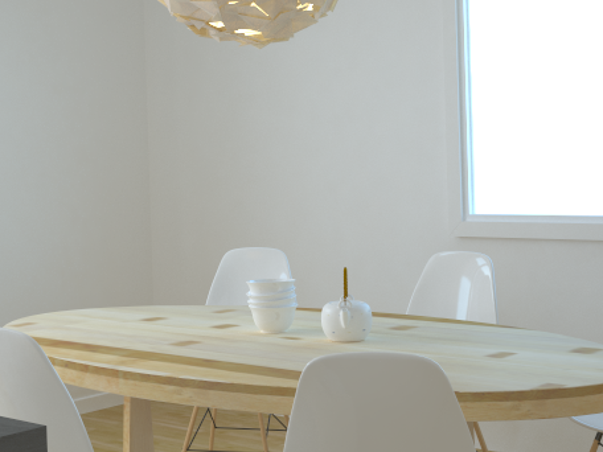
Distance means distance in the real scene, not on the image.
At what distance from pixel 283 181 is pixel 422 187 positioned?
31.0 inches

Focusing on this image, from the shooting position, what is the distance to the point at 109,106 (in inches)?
235

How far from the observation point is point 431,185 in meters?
5.07

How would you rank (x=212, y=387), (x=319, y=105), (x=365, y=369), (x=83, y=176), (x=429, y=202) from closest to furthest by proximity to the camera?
(x=365, y=369)
(x=212, y=387)
(x=429, y=202)
(x=319, y=105)
(x=83, y=176)

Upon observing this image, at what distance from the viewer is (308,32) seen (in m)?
5.44

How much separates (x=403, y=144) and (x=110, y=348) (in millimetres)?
2161

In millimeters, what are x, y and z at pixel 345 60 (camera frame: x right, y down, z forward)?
(201, -756, 5314)

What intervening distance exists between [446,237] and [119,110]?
1.95 metres

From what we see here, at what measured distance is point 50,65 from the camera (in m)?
5.67

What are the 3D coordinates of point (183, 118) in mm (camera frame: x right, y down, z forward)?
(-611, -557, 6002)

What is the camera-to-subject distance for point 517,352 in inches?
123

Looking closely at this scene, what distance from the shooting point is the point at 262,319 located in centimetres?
354

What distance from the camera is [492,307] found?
4079 millimetres

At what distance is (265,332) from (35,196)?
2.40m

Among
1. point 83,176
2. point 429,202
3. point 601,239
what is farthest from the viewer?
point 83,176

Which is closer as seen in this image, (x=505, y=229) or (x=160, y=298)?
(x=505, y=229)

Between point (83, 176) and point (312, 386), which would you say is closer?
point (312, 386)

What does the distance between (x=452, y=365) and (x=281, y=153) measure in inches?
109

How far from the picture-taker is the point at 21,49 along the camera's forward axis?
18.1ft

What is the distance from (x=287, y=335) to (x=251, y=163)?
7.53 feet

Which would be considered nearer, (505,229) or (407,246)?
(505,229)

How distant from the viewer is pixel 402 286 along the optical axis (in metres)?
5.20

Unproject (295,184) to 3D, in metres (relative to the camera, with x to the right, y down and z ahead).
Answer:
(-0.03, -0.20, 5.55)
